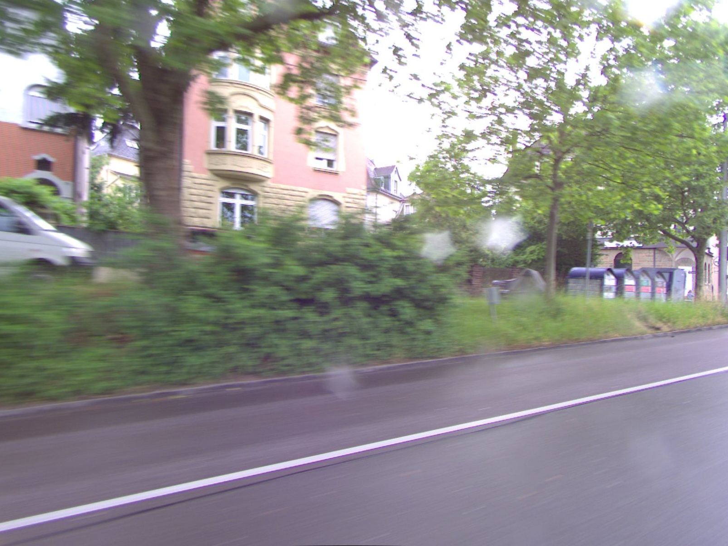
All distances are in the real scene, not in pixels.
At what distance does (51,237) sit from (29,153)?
47.6ft

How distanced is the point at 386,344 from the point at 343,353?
111 cm

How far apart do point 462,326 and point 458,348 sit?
28.8 inches

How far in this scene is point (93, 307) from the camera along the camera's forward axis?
594 centimetres

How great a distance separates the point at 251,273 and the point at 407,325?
10.8 ft

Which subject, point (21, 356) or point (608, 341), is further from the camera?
point (608, 341)

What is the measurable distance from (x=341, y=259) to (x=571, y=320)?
7.19 m

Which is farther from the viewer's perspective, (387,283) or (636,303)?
(636,303)

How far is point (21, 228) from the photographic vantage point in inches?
328

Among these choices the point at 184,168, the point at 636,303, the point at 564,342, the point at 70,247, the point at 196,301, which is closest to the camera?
the point at 196,301

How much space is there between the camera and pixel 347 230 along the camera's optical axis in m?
7.86

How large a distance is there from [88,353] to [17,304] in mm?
1034

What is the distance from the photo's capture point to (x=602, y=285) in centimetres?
1709

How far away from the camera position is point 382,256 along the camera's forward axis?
317 inches

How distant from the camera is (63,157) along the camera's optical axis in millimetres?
19987

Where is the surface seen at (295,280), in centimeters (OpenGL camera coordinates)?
(-117, -13, -758)

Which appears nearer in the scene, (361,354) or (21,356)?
(21,356)

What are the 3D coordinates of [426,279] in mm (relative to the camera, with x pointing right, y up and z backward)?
(1166, -113, -8416)

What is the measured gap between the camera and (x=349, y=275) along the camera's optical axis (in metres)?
8.21

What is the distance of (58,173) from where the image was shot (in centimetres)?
1990

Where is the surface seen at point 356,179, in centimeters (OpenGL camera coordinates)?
(-45, 480, -2406)

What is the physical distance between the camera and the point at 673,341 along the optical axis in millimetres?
11977

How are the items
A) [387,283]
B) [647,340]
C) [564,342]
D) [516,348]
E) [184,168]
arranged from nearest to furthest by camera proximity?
[387,283] < [516,348] < [564,342] < [647,340] < [184,168]
